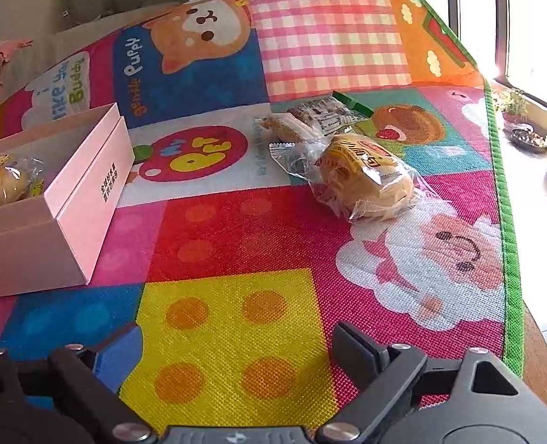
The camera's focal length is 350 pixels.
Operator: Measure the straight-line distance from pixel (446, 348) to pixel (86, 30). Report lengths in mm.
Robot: Looks like 1221 millimeters.
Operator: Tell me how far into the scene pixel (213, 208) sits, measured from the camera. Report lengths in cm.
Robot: Looks like 26.5 centimeters.
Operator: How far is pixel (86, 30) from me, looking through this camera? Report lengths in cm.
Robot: Around 91.2 centimeters.
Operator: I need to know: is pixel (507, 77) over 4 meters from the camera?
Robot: Nope
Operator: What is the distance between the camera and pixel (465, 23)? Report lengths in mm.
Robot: Somewhere near 2374 millimeters.
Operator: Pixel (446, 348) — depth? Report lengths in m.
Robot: Somewhere near 0.151 meters.
